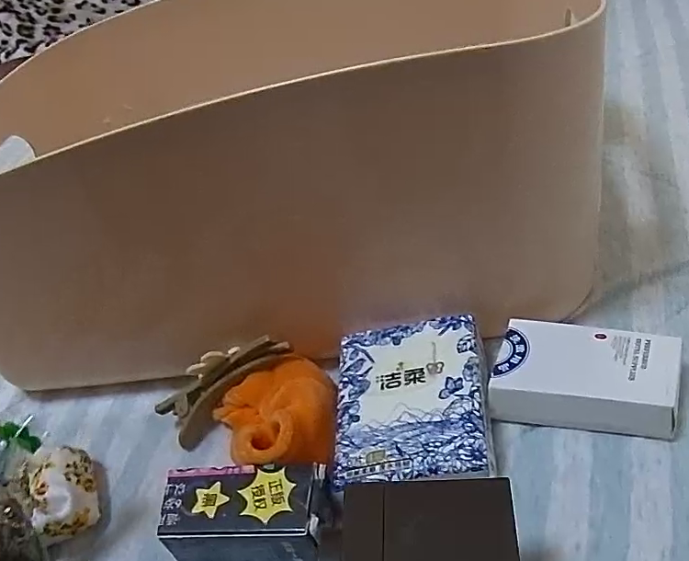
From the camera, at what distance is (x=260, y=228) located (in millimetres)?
210

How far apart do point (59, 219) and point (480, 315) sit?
145mm

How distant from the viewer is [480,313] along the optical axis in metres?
0.23

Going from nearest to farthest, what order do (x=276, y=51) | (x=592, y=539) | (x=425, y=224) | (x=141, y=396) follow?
(x=592, y=539)
(x=425, y=224)
(x=141, y=396)
(x=276, y=51)

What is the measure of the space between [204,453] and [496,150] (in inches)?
5.72

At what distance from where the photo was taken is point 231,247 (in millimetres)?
216

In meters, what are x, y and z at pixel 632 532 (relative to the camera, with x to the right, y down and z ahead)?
(0.080, 0.068, 0.169)

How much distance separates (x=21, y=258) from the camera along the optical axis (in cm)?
22.8

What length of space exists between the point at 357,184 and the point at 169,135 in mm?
56

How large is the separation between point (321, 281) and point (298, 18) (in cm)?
20.0

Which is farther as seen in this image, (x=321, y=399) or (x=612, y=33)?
(x=612, y=33)

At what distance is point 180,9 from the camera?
36.5 cm

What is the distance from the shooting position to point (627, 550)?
16.6 centimetres

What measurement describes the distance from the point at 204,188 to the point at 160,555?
12.0 cm

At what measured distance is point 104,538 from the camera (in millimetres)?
224

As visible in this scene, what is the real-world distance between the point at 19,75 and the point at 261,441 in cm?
27.8

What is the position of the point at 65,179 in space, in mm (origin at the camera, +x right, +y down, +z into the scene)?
(-86, -34, 201)

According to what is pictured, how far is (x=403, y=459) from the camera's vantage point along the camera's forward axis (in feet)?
0.62

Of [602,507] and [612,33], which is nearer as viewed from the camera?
[602,507]

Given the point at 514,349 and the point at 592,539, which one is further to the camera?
the point at 514,349

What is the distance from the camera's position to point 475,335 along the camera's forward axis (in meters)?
0.22

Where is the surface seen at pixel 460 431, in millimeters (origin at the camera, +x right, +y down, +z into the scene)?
(33, 43, 191)

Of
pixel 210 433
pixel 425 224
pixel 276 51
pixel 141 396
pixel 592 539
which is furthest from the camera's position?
pixel 276 51
